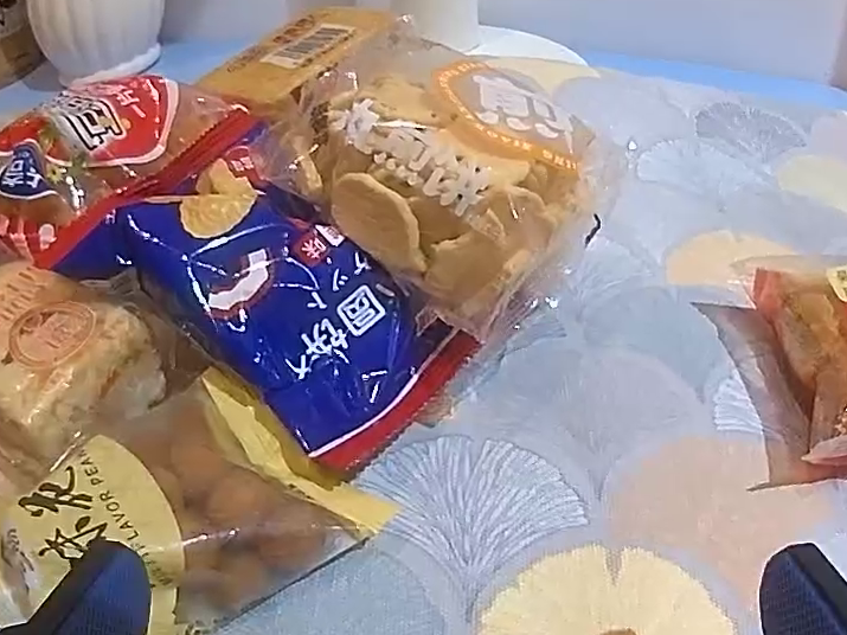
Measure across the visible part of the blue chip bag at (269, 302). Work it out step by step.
Actual size ≈ 9.0 cm
Edges: (134, 203), (419, 413)
Size in the image = √((419 - 134)² + (413 - 203)²) = 354 px
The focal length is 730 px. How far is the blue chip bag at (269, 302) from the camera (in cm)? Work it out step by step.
Depth = focal length × actual size / size in the image = 730 × 9.0 / 354 = 18.6 cm
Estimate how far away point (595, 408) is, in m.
0.195
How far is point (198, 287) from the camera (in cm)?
16.4
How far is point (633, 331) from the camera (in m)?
0.219
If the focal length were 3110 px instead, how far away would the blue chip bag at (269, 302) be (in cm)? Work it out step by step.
Depth = focal length × actual size / size in the image = 3110 × 9.0 / 354 = 79.1 cm
